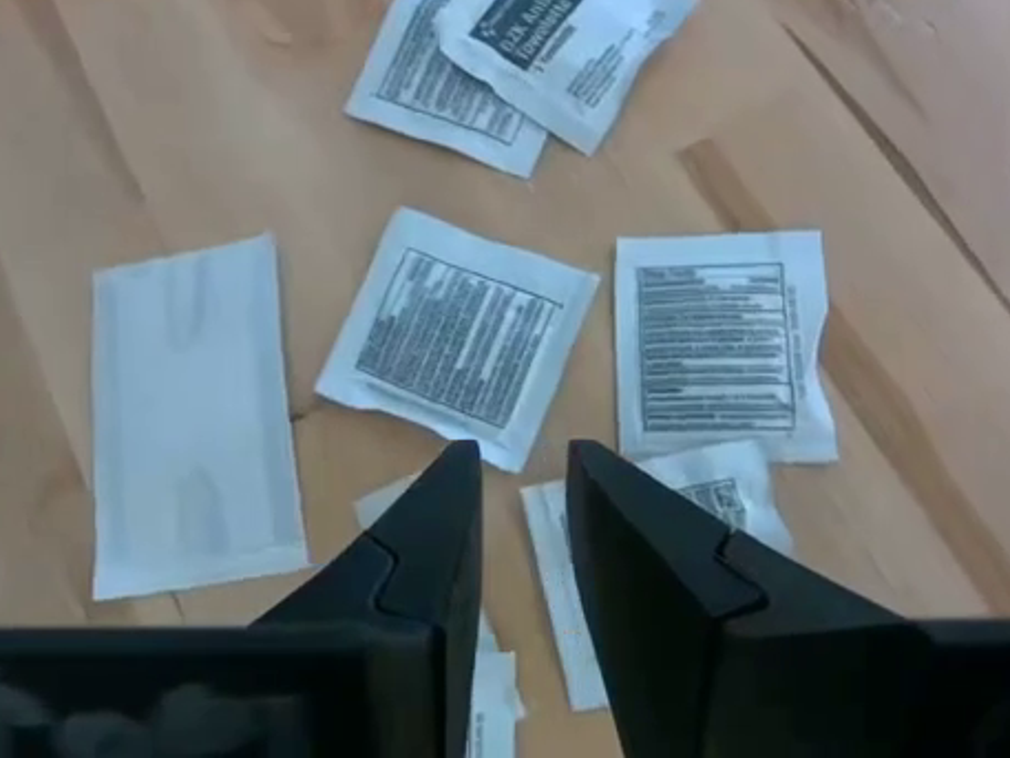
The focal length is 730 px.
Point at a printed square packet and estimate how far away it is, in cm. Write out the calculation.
Position in the image: (471, 339)
Endpoints: (357, 294), (562, 377)
Size in the image = √((562 − 357)² + (377 − 294)²) = 221 px
Real size ≈ 5.6 cm
Depth = focal length × real size / size in the image = 730 × 5.6 / 221 = 18.5 cm
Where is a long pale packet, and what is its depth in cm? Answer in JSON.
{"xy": [193, 414], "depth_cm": 18.8}
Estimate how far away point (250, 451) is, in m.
0.183
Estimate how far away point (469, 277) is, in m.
0.184
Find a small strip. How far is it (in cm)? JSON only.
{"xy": [546, 571], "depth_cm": 16.7}
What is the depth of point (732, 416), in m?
0.168
